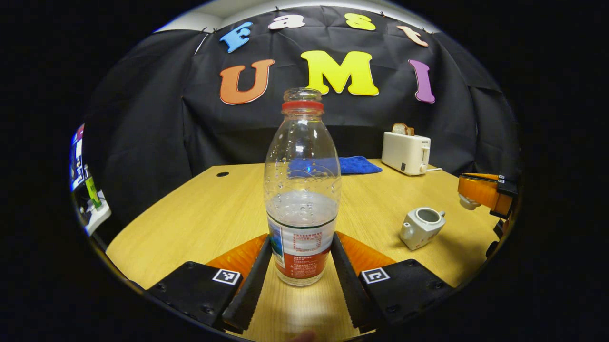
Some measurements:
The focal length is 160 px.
Prompt: Estimate the camera's range to the surface at <396, 197>. Report lengths in centimeters. A rough figure will do.
Response: 33 centimetres

Prompt: How far off is the surface at <213, 185> from whoever took this picture, in centimeters? A rough figure will do.
Response: 45 centimetres

Prompt: How far apart, point to point, are the surface at <216, 87> and the surface at <213, 185>, in centimeters? A rough figure will do.
Response: 59 centimetres

Prompt: In terms of distance to the camera, which is greater: the surface at <417, 219> or the surface at <340, 114>?
Response: the surface at <340, 114>

Prompt: Please give distance of the surface at <198, 221> from the surface at <396, 197>. Report lengths in centimeters. A rough figure will do.
Response: 48 centimetres

Prompt: Measure the straight-line distance from the surface at <340, 114> to the surface at <417, 219>. Report lengths in centimeters. A rough figure will do.
Response: 54 centimetres

Prompt: Is the gap between the camera and the surface at <198, 221> smaller than 20 centimetres?
Response: no

Prompt: What's the depth to the surface at <237, 193>, in centimeters? A rough figure will do.
Response: 40 centimetres

